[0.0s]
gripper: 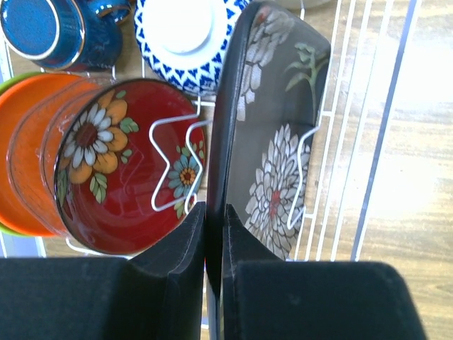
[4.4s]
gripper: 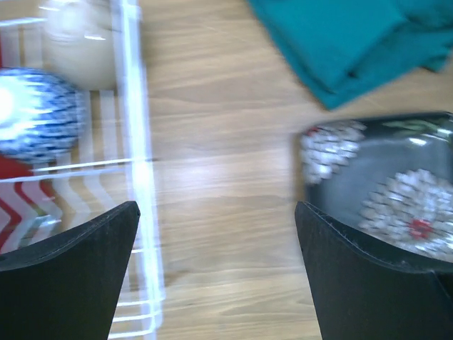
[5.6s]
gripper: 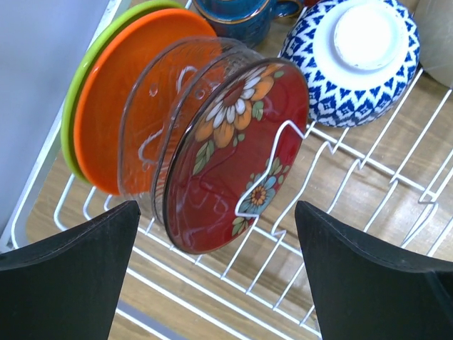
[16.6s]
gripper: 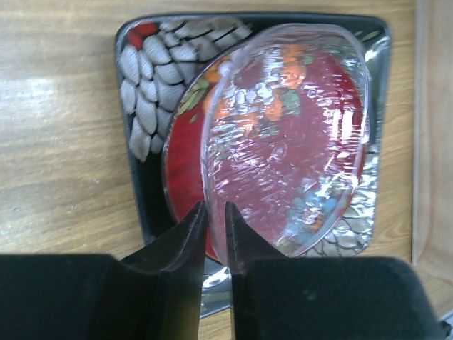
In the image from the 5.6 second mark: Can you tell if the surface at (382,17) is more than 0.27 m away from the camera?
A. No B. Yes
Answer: A.
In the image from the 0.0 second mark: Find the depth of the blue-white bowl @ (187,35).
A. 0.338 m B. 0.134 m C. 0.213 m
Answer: C.
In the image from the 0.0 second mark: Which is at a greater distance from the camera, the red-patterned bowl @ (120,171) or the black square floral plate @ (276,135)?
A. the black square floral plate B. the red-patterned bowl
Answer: B.
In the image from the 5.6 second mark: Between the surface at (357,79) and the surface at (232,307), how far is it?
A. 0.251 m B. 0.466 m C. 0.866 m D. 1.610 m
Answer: A.
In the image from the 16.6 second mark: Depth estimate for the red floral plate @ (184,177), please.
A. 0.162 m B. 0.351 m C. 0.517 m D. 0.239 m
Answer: A.
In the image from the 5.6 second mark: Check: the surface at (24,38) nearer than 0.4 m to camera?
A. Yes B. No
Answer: A.
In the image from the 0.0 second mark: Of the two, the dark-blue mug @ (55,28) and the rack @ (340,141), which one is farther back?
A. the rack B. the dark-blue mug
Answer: A.
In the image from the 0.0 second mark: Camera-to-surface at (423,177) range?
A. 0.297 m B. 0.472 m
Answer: A.
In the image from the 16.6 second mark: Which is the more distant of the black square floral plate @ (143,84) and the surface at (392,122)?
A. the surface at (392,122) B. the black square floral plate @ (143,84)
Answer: A.
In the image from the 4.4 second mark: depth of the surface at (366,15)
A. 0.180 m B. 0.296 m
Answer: B.
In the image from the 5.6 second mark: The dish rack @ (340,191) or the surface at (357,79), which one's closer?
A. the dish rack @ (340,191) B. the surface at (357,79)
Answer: B.
